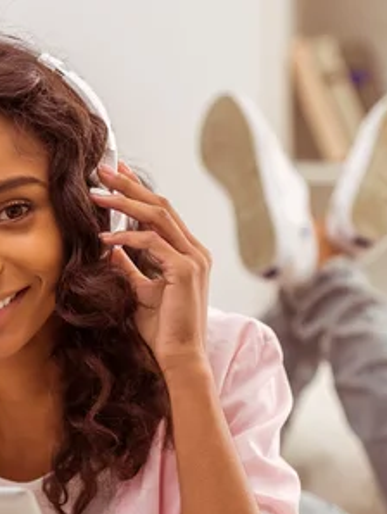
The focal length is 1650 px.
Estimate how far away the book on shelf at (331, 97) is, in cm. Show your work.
Edge pixels: (333, 36), (333, 161)
Actual span ≈ 24.9 cm
Span in the image = 161 − 36 = 125 px
Distance = focal length × actual span / span in the image = 1650 × 24.9 / 125 = 328.7 cm
